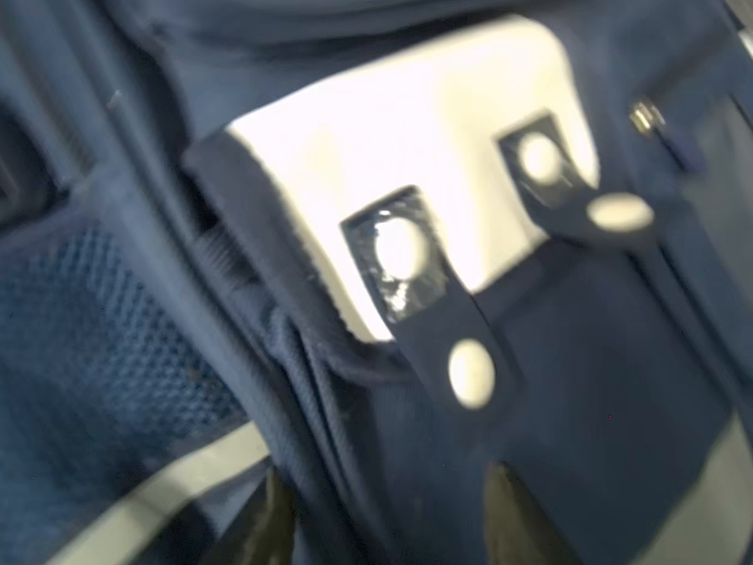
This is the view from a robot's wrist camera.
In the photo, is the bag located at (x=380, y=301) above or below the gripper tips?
above
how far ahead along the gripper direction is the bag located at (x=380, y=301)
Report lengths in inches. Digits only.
1.2
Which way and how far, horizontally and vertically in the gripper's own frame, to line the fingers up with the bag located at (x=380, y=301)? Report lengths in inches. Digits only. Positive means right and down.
-0.1, -1.1
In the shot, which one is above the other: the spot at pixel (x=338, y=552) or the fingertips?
the fingertips
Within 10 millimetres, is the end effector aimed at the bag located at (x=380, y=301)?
no
